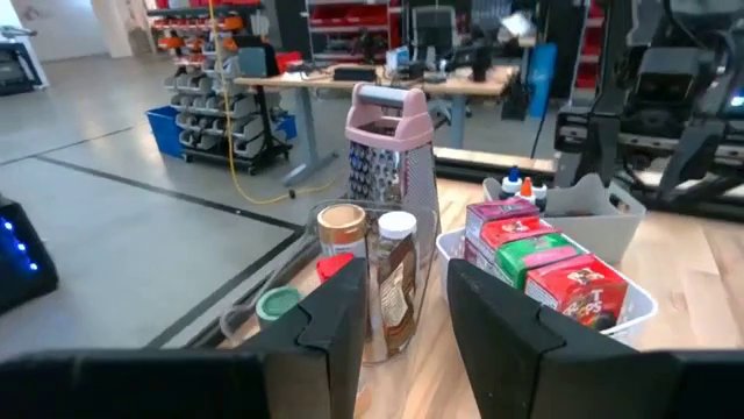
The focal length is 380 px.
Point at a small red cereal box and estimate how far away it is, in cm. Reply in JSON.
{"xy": [577, 285], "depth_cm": 30.4}
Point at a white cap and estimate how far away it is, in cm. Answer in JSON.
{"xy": [396, 222], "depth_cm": 44.1}
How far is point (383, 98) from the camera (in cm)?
49.2
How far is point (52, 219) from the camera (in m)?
2.577
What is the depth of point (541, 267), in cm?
32.9
